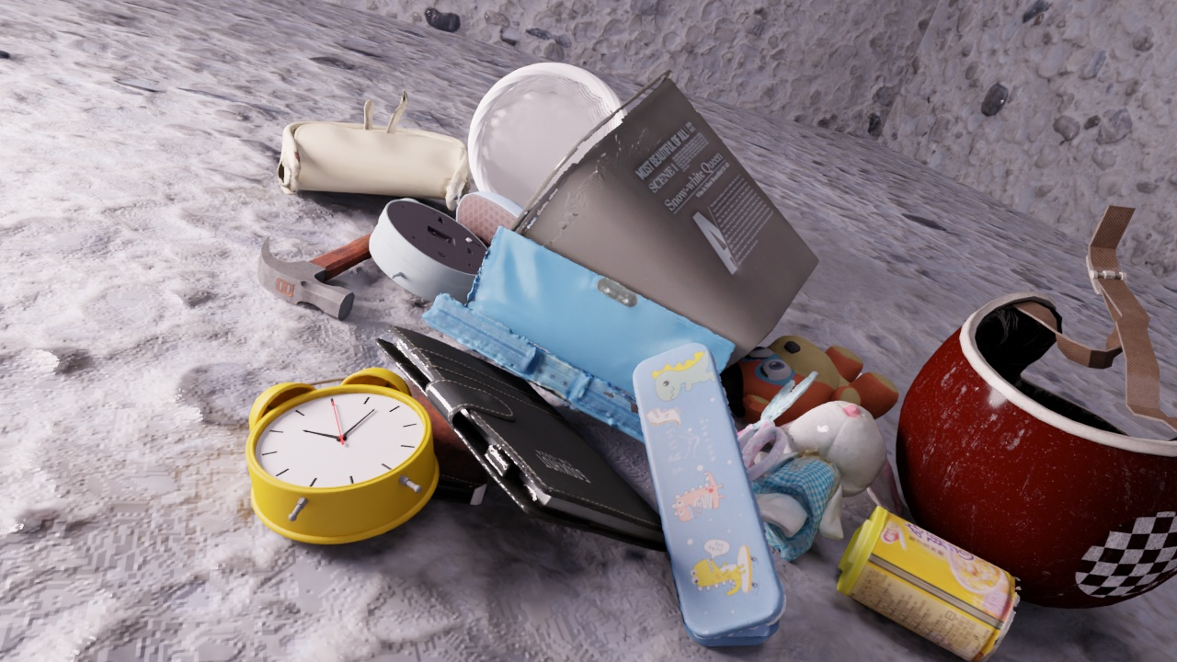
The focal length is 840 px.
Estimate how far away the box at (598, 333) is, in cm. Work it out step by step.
Edge pixels: (487, 250), (720, 371)
Physical span ≈ 21.3 cm
Apparent span = √((720 - 487)² + (371 - 250)²) = 263 px
Depth = focal length × physical span / apparent span = 840 × 21.3 / 263 = 68.0 cm
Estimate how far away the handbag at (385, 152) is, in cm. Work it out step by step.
Edge pixels: (281, 140), (468, 159)
Physical span ≈ 21.9 cm
Apparent span = √((468 - 281)² + (159 - 140)²) = 188 px
Depth = focal length × physical span / apparent span = 840 × 21.9 / 188 = 97.9 cm
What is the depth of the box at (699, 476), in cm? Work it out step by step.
Edge pixels: (663, 352), (747, 645)
Physical span ≈ 20.3 cm
Apparent span = √((747 - 663)² + (645 - 352)²) = 305 px
Depth = focal length × physical span / apparent span = 840 × 20.3 / 305 = 55.9 cm
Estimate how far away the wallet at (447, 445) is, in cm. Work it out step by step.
Edge pixels: (412, 382), (438, 498)
Physical span ≈ 8.7 cm
Apparent span = √((438 - 412)² + (498 - 382)²) = 119 px
Depth = focal length × physical span / apparent span = 840 × 8.7 / 119 = 61.4 cm
